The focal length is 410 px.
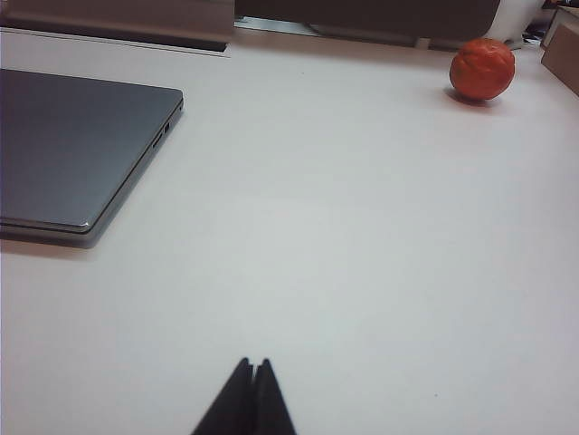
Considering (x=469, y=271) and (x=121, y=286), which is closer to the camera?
(x=121, y=286)

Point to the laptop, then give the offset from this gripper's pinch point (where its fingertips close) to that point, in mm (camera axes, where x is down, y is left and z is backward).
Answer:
(77, 149), offset (-90, 164, -233)

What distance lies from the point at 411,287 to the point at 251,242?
0.115m

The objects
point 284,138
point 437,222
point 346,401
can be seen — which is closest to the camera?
point 346,401

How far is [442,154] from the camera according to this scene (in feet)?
1.398

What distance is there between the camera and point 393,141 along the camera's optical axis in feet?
1.436

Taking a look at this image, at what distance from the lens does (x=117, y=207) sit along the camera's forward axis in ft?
1.013

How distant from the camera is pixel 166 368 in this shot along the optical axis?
215 millimetres

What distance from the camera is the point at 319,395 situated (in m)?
0.212

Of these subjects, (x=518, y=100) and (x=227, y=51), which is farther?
(x=227, y=51)

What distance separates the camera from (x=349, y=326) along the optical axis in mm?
247

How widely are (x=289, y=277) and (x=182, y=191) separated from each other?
124mm

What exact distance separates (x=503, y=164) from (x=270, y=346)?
0.323 meters

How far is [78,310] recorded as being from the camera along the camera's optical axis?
0.777 ft

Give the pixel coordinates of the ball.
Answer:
(481,69)

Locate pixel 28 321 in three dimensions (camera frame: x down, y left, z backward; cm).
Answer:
(5.8, 14.7, -22.8)

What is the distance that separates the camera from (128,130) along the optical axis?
362 millimetres

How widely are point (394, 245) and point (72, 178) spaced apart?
241 millimetres

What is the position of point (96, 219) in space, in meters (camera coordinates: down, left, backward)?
(0.002, 0.131, -0.273)
